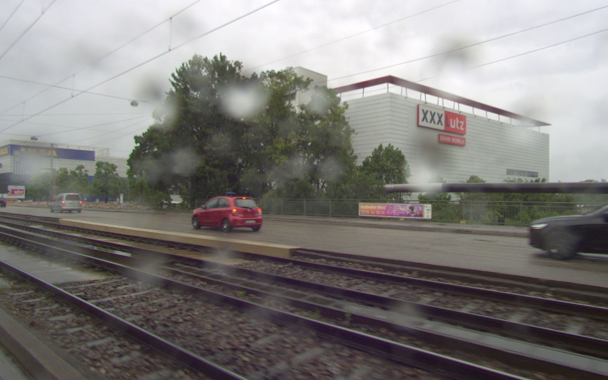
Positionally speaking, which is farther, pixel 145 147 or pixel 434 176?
pixel 434 176

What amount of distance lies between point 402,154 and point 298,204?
2254 centimetres

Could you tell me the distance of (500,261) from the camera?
368 inches

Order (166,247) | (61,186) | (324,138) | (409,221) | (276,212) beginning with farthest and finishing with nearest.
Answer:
(61,186) → (324,138) → (409,221) → (276,212) → (166,247)

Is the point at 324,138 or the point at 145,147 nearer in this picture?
the point at 324,138

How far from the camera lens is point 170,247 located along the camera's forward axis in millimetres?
12421

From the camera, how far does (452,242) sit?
13540 millimetres

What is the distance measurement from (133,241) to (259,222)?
4.45 meters

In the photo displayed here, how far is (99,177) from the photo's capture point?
57.5 metres

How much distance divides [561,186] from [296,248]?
31.1 m

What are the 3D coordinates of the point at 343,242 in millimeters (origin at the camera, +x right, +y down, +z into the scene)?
(1289, 1650, 13015)

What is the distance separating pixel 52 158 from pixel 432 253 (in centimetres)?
8580

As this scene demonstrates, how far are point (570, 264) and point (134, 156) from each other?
41065 millimetres

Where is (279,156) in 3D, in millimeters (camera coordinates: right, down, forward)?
(-2185, -2953, 36735)

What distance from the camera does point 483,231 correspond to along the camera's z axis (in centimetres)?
1690

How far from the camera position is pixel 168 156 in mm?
39210

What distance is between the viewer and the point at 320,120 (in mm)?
35772

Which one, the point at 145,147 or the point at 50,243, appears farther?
the point at 145,147

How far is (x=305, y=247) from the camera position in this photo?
1153cm

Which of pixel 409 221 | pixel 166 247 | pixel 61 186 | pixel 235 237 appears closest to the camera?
pixel 166 247

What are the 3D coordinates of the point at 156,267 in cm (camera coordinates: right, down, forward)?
(-1509, 772, 4168)

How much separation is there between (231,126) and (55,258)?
34.2 meters

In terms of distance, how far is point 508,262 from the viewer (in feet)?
30.2
